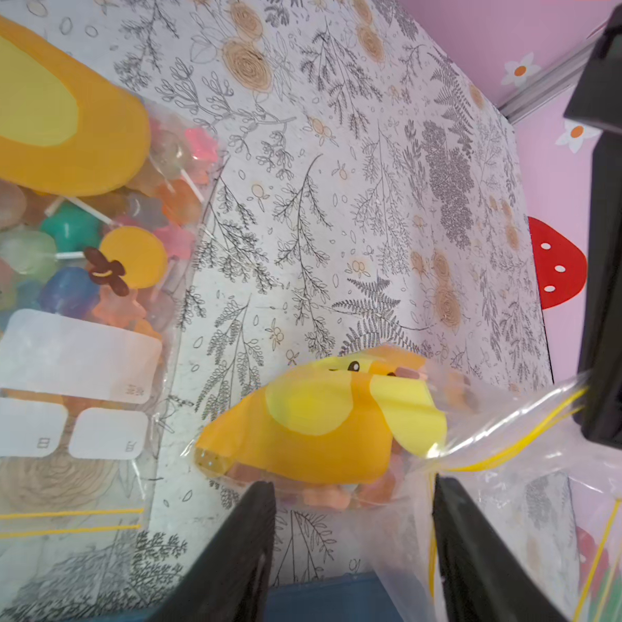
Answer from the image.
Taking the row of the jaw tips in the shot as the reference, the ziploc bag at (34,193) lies above it.
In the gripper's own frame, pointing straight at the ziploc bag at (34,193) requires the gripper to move up.
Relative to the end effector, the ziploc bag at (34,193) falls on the left.
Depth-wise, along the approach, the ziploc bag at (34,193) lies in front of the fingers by 85 millimetres.
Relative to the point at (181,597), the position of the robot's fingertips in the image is higher.
